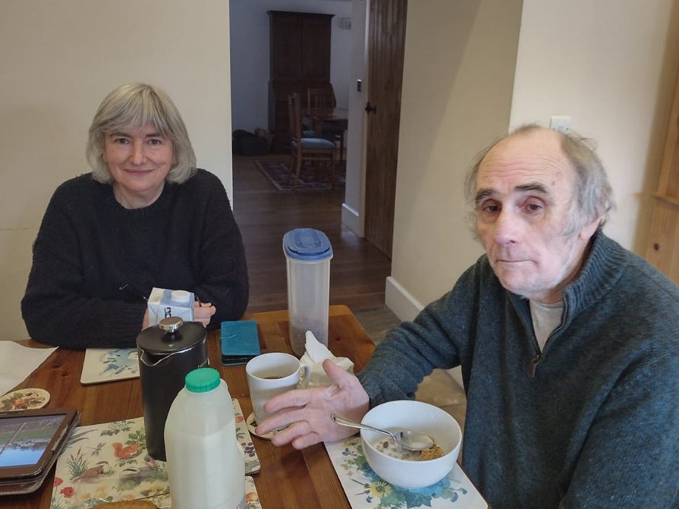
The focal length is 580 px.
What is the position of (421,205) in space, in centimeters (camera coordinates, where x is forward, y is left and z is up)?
(284, -40, 24)

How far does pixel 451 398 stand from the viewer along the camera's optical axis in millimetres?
2429

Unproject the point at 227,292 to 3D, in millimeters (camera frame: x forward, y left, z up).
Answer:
(1388, 269, -91)

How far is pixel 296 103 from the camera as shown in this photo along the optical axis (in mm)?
6229

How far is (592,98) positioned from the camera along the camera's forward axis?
2.16 m

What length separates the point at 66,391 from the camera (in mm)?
1073

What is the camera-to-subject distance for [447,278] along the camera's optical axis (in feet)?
8.55

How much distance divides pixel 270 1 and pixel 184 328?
8.58 meters

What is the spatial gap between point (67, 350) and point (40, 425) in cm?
33

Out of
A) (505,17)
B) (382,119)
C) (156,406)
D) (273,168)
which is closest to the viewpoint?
(156,406)

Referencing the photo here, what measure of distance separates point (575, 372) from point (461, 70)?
171 cm

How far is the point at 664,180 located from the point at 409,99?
1230 millimetres

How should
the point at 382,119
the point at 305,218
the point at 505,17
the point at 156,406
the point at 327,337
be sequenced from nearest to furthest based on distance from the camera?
the point at 156,406, the point at 327,337, the point at 505,17, the point at 382,119, the point at 305,218

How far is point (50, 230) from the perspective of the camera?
1391 mm

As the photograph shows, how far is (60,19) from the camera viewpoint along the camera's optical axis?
188cm

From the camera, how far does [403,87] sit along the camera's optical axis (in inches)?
117

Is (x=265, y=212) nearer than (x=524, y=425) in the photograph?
No

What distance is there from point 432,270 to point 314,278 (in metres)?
1.62

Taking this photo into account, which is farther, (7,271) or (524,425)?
(7,271)

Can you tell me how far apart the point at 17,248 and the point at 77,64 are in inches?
27.1

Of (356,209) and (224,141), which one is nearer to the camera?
(224,141)

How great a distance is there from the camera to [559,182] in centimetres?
94

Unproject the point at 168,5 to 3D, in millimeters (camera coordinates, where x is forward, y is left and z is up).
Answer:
(1930, 572, 833)
